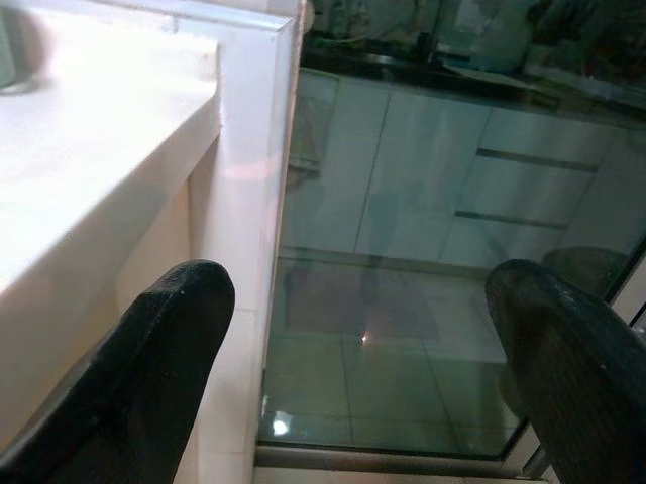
the spot at pixel x=404, y=462 or the spot at pixel x=198, y=376 in front = spot at pixel x=198, y=376
the spot at pixel x=434, y=410 depth (from camera) (cm) = 86.9
more remote of the spot at pixel x=502, y=267 and the spot at pixel x=585, y=443 = spot at pixel x=502, y=267
the spot at pixel x=197, y=26 depth (cm) = 26.9
the spot at pixel x=463, y=433 observed depth (cm) = 88.8
